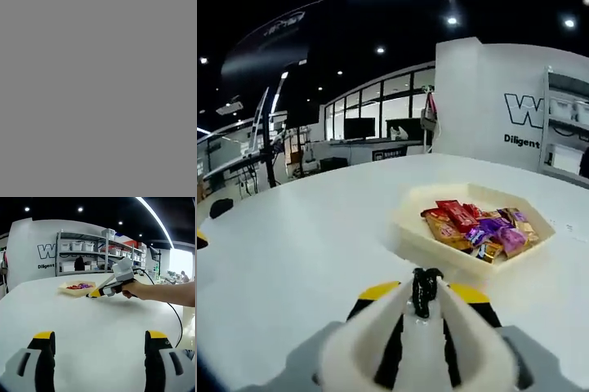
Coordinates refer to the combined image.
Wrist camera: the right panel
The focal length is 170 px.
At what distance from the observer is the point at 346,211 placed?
0.290 meters

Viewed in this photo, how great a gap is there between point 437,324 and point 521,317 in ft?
0.235

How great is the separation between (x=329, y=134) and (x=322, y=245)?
6240 millimetres

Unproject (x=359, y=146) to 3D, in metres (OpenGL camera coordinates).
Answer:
(-0.444, 0.642, -2.164)

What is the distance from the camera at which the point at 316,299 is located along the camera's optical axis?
0.400 ft

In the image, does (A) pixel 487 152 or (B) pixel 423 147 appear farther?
(B) pixel 423 147

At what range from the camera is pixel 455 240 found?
0.551 ft

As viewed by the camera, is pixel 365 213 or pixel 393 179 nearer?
pixel 365 213

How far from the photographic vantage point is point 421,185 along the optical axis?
40.9 centimetres

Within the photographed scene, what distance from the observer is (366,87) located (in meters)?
4.155

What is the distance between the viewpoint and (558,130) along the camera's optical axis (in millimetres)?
1309

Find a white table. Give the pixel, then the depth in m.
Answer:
(297,245), 0.199 m

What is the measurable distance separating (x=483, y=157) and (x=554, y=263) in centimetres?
243.1

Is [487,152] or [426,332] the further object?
[487,152]

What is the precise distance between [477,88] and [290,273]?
2.653m

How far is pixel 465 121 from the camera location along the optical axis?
212.7cm

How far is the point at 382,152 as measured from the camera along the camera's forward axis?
2.139 m

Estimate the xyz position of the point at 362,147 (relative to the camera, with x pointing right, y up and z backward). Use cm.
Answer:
(-39.2, 60.8, -212.7)
